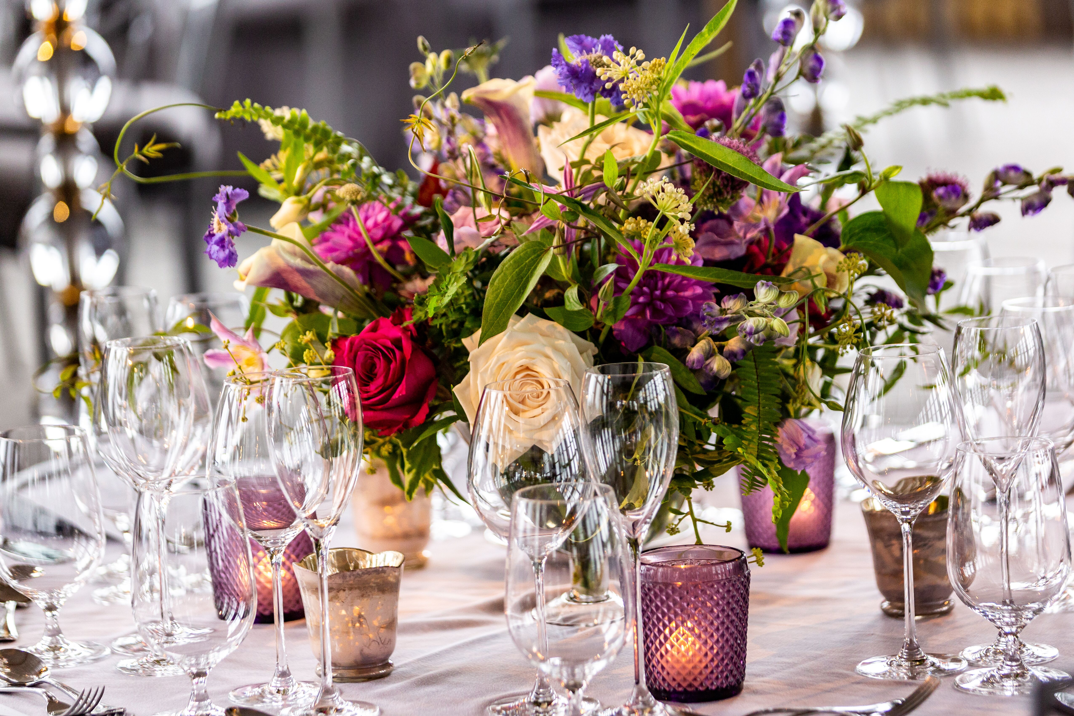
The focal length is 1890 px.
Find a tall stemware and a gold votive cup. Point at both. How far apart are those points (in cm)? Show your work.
Tall stemware: pixel (635, 480), depth ≈ 113.4 cm
Gold votive cup: pixel (354, 610), depth ≈ 121.7 cm
Offset in the image plane ≈ 19.9 cm
Depth offset = 121.7 - 113.4 = 8.3 cm
Distance = √(offset in the image plane² + depth offset²) = √(19.9² + 8.3²) = 21.6 cm
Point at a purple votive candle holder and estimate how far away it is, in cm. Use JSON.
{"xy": [694, 621], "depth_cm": 114.4}
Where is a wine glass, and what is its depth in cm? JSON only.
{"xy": [319, 494], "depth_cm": 115.3}
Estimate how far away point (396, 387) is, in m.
1.25
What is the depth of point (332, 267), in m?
1.33
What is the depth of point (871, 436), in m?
1.17
